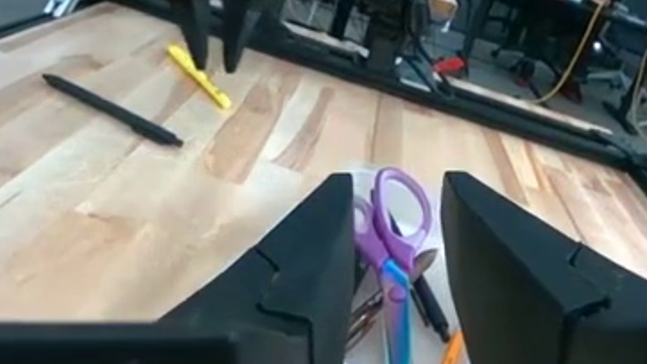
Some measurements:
Is the black pen at (111, 108) left or right of the gripper, and by how much in cm?
21.5 to the left

How far must you still advance to be level with the black pen at (111, 108) in cm?
35.6

